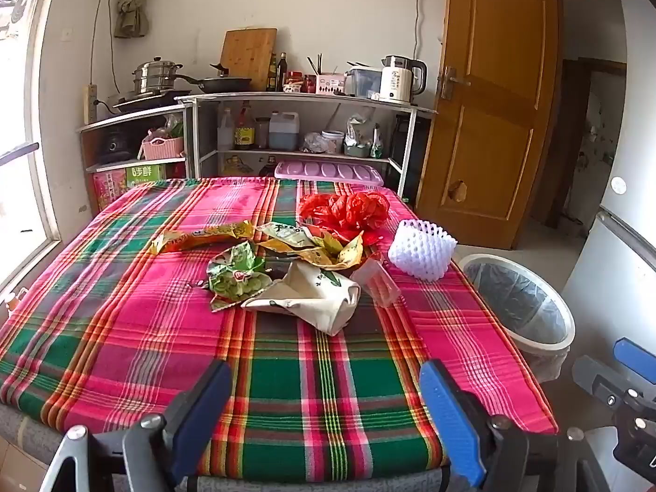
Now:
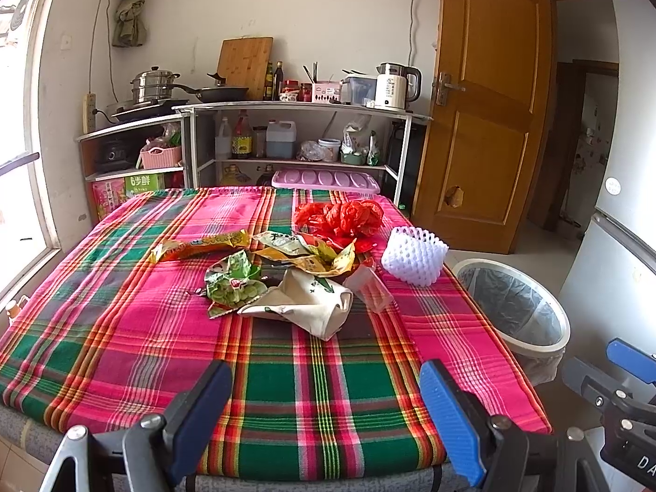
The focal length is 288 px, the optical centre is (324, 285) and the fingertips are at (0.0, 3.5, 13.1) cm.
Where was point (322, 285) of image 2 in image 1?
[329, 279]
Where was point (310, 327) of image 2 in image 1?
[316, 322]
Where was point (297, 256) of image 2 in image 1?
[302, 248]
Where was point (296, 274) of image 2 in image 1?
[302, 267]
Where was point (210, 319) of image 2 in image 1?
[213, 313]
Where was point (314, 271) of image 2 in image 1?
[320, 264]
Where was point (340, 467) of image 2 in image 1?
[348, 468]
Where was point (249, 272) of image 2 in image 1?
[253, 264]
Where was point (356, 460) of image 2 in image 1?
[365, 460]
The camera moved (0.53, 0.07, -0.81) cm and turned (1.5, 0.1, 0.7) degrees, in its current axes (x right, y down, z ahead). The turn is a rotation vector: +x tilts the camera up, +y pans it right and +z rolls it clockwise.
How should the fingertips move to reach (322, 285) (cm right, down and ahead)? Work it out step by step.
Match in image 1: (329, 279)
Lens distortion: small
Without the rotation = (329, 279) rotated by (-1.5, -0.1, -0.7) degrees = (328, 286)
Shift in x = 328 − 322 = 6 px, too small to triangulate
Depth ≈ 26.8 cm
Right of the camera = (x − centre x) × depth / focal length = (322 − 324) × 26.8 / 288 = -0.2 cm
Down from the camera = (y − centre y) × depth / focal length = (285 − 285) × 26.8 / 288 = 0.0 cm
Offset = (right, down, depth) − fingertips = (-0.2, 0.0, 26.8) − (0.0, 3.5, 13.1) = (-0.2, -3.5, 13.7) cm
Between the fingers? no
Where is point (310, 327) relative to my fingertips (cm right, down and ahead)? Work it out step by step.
Match in image 1: (316, 322)
Lens distortion: small
Without the rotation = (316, 322) rotated by (-1.5, -0.1, -0.7) degrees = (316, 330)
Shift in x = 316 − 310 = 6 px, too small to triangulate
Depth ≈ 23.4 cm
Right of the camera = (x − centre x) × depth / focal length = (310 − 324) × 23.4 / 288 = -1.1 cm
Down from the camera = (y − centre y) × depth / focal length = (327 − 285) × 23.4 / 288 = 3.4 cm
Offset = (right, down, depth) − fingertips = (-1.1, 3.4, 23.4) − (0.0, 3.5, 13.1) = (-1.1, -0.1, 10.3) cm
Between the fingers? no
